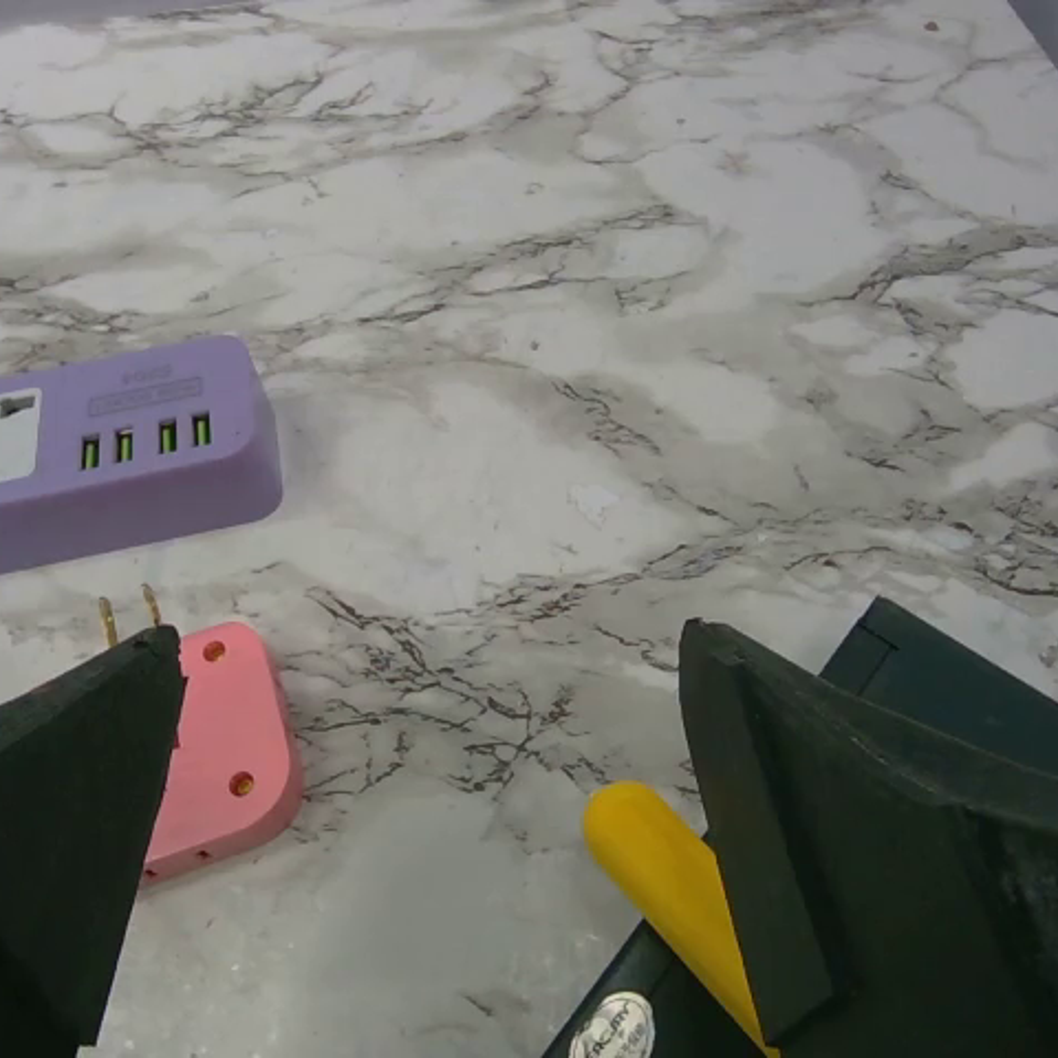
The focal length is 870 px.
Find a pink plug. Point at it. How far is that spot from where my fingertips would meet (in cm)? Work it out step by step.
Where the fingertips would meet: at (433, 648), depth ≈ 14.9 cm
Pink plug: at (223, 752), depth ≈ 20.4 cm
Ahead = object depth - fingertip depth = 20.4 - 14.9 = 5.5 cm
Right of the fingertips ≈ -5.2 cm
Down from the fingertips ≈ 3.2 cm
Straight-line distance = √(ahead² + right² + down²) = √(5.5² + (-5.2)² + 3.2²) = 8.2 cm
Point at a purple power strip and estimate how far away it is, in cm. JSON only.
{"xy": [1, 452], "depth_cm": 24.0}
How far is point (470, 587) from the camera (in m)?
0.242
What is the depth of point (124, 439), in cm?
24.3
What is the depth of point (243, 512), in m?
0.255
